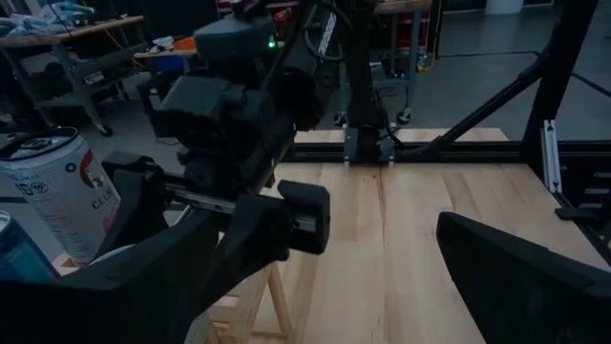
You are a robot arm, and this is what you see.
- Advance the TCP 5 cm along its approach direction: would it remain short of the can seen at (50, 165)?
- yes
